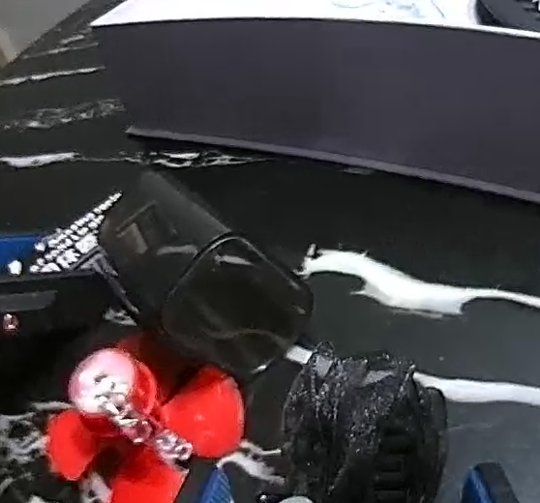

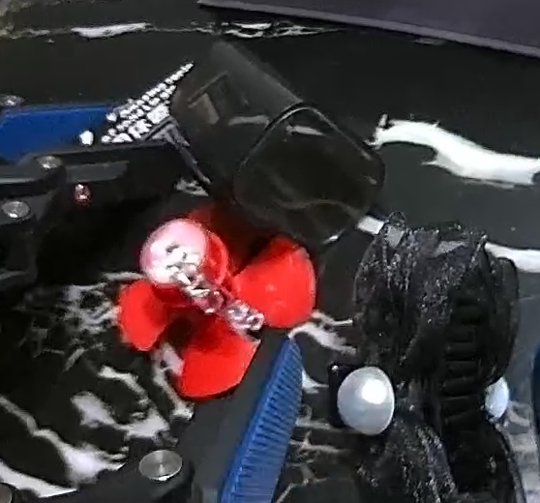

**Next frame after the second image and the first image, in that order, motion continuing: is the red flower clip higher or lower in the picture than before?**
lower

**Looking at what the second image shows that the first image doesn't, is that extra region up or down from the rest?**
down

